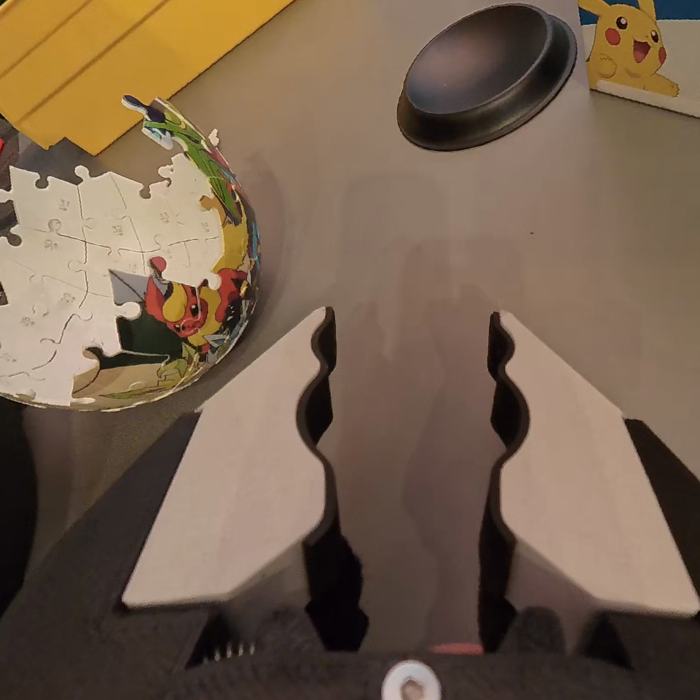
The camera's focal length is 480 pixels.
### what's the real distance the black round stand at pixel (486, 77) to point (249, 392)
Reply in plain English.
It's about 20.1 cm.

### I want to know how far the partly built puzzle ball at pixel (95, 277) is from the camera. Reply in plain English.
The depth is 26.8 cm.

### Find the distance between point (144, 211) and the camera. Reply in plain English.
Somewhere near 26.6 cm.

### The black round stand at pixel (486, 77) — depth? Reply in plain English.
The black round stand at pixel (486, 77) sits about 22.2 cm away.

### Could you tell me how far apart point (58, 317) and the partly built puzzle ball at pixel (95, 277) really are? Reply in plain English.
Approximately 2.8 cm.

